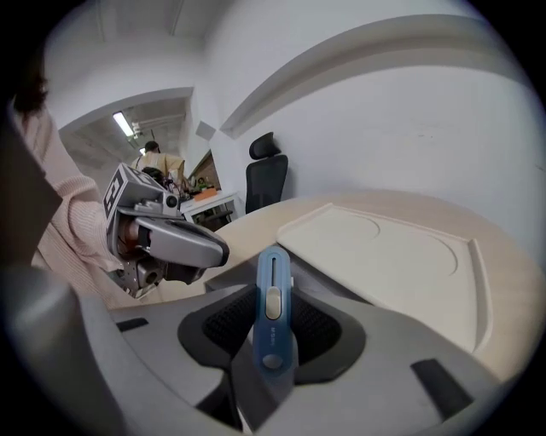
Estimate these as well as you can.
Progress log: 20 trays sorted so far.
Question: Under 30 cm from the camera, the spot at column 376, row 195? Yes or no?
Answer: No.

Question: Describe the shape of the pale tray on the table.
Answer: The tray is a flat rectangle with a raised rim.

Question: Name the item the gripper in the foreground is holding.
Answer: a blue utility knife

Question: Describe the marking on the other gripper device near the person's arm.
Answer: a black and white square pattern

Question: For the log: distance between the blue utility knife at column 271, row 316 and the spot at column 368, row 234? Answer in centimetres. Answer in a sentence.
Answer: The vector from the blue utility knife at column 271, row 316 to the spot at column 368, row 234 has a length of 16.0 cm.

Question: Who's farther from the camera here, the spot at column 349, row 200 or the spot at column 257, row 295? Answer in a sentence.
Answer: Of the pair the spot at column 349, row 200 and the spot at column 257, row 295, the one farther out is the spot at column 349, row 200.

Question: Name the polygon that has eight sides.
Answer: an octagon

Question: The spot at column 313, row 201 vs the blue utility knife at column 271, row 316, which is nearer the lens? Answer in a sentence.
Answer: In this photo, of the spot at column 313, row 201 and the blue utility knife at column 271, row 316, the one closer to the camera is the blue utility knife at column 271, row 316.

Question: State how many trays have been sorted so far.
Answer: 20 trays have been sorted so far.

